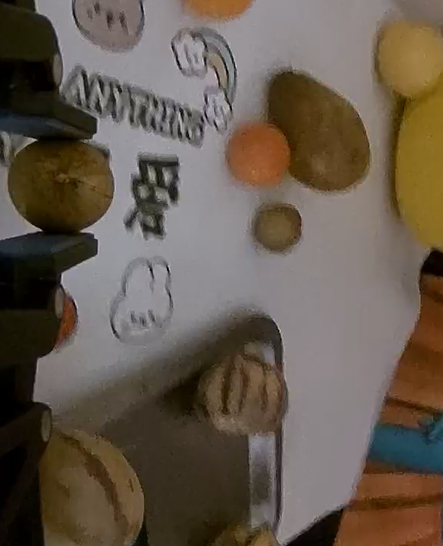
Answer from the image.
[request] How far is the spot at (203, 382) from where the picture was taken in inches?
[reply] about 11.8 in
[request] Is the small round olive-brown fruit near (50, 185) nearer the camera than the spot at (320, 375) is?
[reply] yes
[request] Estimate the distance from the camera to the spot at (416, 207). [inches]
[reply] about 18.3 in
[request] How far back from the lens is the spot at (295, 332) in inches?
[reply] about 15.7 in
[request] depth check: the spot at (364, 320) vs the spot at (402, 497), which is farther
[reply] the spot at (402, 497)
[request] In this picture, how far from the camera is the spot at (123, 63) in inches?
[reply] about 8.8 in
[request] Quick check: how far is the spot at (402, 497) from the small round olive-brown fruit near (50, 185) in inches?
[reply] about 33.7 in
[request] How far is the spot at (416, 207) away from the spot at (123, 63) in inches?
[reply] about 12.6 in
